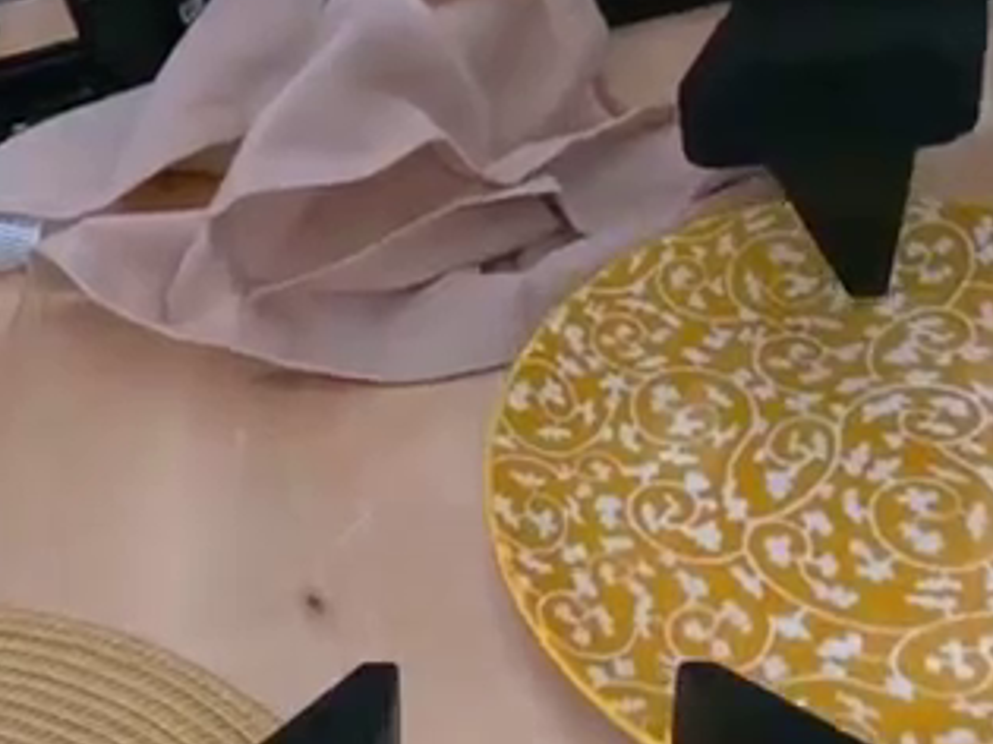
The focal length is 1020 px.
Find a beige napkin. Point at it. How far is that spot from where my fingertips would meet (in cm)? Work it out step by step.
Where the fingertips would meet: pixel (537, 699), depth: about 10.9 cm
Beige napkin: pixel (401, 118), depth: about 32.8 cm
Ahead = object depth - fingertip depth = 32.8 - 10.9 = 21.9 cm
Right of the fingertips: about -2.2 cm
Down from the fingertips: about -15.0 cm
Distance = sqrt(ahead^2 + right^2 + down^2) = sqrt(21.9^2 + (-2.2)^2 + (-15.0)^2) = 26.6 cm
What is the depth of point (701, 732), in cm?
9.6
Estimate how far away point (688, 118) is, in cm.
23.2
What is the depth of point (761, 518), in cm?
27.8
